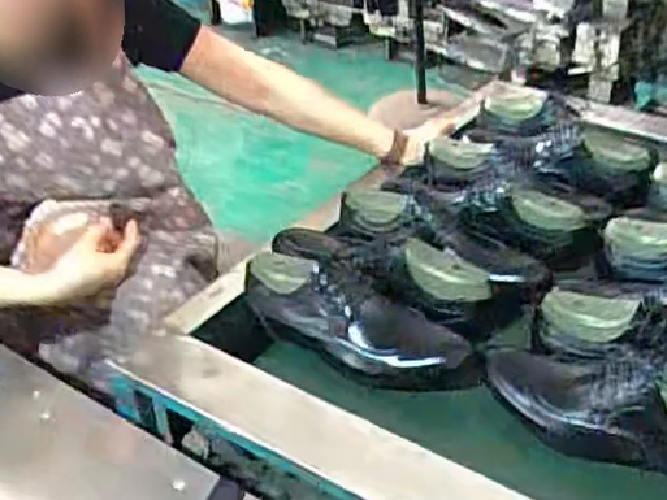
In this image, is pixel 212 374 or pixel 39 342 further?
pixel 39 342

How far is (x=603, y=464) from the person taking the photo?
801 millimetres

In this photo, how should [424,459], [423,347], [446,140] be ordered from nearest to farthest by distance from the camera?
[424,459] < [423,347] < [446,140]

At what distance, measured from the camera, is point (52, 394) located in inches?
37.49

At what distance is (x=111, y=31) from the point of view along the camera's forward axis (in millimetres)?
1120

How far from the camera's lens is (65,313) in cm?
115.2

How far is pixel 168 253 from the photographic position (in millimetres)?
1165

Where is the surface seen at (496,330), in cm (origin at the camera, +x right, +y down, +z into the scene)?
(18.8, 9.3, 91.8)

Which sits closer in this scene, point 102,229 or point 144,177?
point 102,229

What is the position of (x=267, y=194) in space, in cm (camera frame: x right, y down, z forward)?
(-22.5, -19.6, 282.0)

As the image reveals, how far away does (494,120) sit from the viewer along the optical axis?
1357 mm

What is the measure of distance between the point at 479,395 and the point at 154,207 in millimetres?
695

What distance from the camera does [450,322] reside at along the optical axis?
0.930m

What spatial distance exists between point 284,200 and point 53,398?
189.9cm

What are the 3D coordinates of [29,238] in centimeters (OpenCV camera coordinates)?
(-43.3, -1.9, 120.8)

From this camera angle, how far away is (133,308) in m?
1.133

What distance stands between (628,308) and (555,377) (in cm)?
10.9

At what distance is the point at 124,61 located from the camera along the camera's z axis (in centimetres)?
119.1

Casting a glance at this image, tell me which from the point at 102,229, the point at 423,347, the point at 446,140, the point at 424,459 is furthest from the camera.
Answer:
the point at 446,140

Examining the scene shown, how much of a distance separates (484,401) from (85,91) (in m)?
0.701

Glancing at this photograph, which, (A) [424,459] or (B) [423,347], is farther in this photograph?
(B) [423,347]

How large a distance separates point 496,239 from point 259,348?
339 millimetres

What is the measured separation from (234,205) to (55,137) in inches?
65.58
